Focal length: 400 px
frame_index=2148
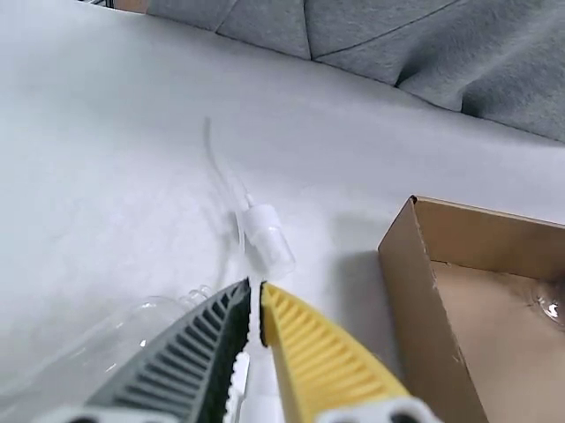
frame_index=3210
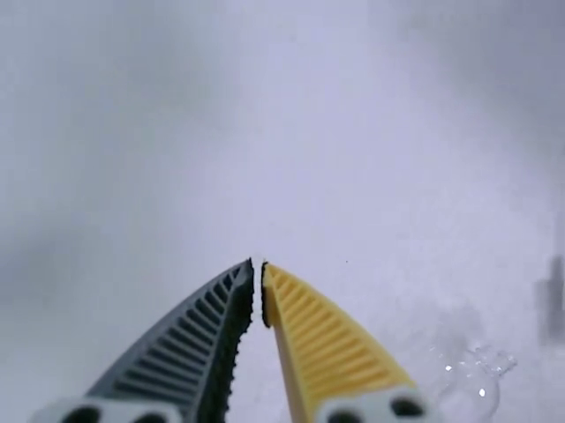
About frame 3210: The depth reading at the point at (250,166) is 26.3 centimetres.
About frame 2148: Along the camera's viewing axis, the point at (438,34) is 36.0 centimetres out.
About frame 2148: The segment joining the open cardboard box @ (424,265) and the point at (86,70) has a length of 32.7 centimetres.
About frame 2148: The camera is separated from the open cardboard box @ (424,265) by 21.7 centimetres.
